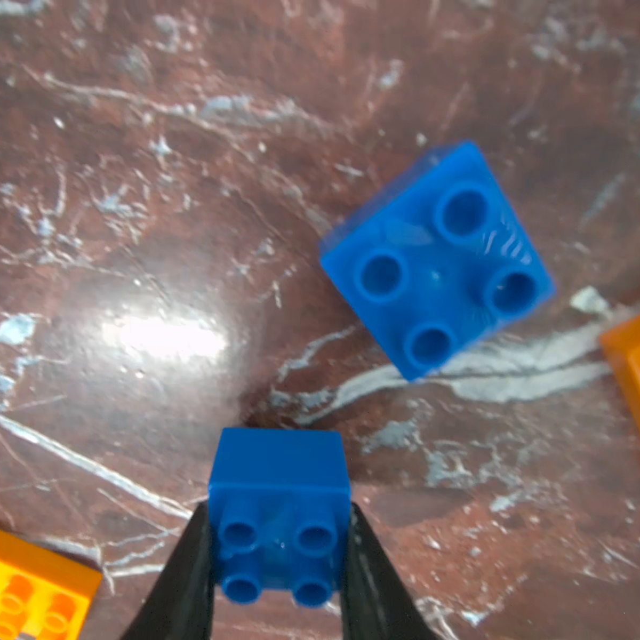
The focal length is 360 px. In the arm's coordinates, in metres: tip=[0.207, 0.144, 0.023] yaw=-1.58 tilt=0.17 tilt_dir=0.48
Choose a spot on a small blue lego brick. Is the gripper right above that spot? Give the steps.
Small blue lego brick: pixel (278, 471)
Where the gripper would land: (277, 519)
Error right in the picture ≈ 0.000 m
Error up in the picture ≈ 0.019 m
Picture right, in the arm's axes = (cos(yaw), sin(yaw)) = (cos(-1.58), sin(-1.58)) = (-0.009, -1.000)
Picture up, in the arm's axes = (-sin(yaw), cos(yaw)) = (1.000, -0.009)
Move = error right · picture right + error up · picture up = 0.000 · (-0.009, -1.000) + 0.019 · (1.000, -0.009) = (0.019, 0.000) m
Goal = tip + move = (0.207, 0.144) + (0.019, 0.000) = (0.226, 0.144) m
Distance to move = √(0.019² + 0.000²) = 0.019 m
Lined up (within 0.02 m)? 0.019 < 0.02, so yes
